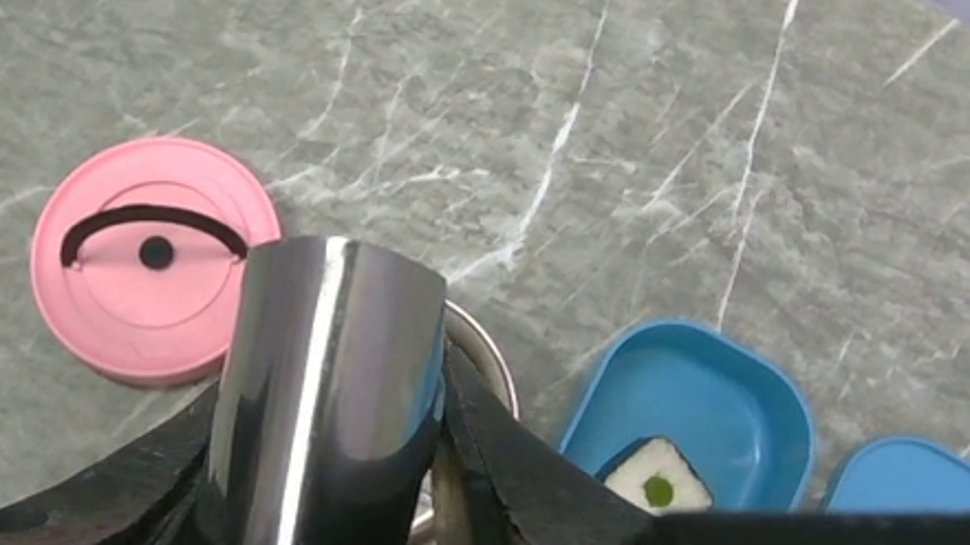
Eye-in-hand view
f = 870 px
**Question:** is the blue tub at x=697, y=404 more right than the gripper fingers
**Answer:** yes

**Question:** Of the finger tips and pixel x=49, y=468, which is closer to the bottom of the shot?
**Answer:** pixel x=49, y=468

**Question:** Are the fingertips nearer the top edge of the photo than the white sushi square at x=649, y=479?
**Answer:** yes

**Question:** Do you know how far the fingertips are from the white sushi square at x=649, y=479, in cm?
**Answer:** 28.2 cm

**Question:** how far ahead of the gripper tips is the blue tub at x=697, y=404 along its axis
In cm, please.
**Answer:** 13.4 cm

